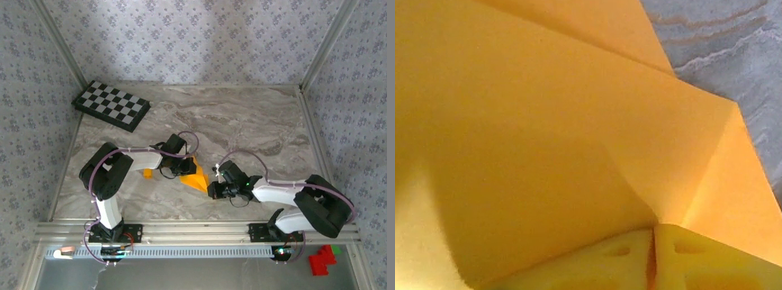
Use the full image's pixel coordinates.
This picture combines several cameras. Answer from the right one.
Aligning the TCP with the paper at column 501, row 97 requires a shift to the left.
